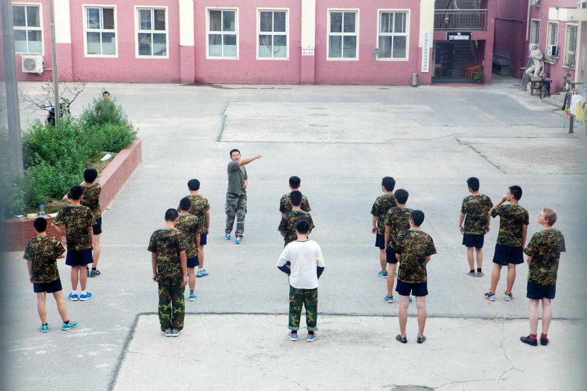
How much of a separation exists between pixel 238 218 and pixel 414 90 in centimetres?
2334

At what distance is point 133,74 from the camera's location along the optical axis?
34750 mm

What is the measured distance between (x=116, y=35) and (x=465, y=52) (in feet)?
58.6

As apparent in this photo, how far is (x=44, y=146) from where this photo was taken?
534 inches

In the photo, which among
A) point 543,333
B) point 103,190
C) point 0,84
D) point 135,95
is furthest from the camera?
point 135,95

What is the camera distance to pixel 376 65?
3516 centimetres

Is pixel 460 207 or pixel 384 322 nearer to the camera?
pixel 384 322

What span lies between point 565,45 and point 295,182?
80.0ft

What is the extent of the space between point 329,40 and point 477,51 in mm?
7917

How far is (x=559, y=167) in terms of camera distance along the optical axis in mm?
17219

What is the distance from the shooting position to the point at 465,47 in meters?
37.4

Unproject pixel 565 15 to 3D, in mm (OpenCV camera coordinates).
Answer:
(10213, -6766, 26703)

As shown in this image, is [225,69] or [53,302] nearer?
[53,302]

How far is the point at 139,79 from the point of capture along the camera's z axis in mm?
34844

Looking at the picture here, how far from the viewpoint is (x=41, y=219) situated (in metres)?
7.55

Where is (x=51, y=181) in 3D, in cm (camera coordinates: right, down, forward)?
(-418, -24, 1227)

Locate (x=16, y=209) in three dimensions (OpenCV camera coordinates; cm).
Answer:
(-423, 21, 1085)

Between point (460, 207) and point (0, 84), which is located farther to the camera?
point (460, 207)

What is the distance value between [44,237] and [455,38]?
101 feet

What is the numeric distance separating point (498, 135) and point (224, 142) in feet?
27.4

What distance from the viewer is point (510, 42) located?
133 ft

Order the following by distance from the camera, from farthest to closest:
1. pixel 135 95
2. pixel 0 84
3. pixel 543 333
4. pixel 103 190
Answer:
pixel 135 95 → pixel 103 190 → pixel 543 333 → pixel 0 84

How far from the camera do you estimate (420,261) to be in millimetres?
7637
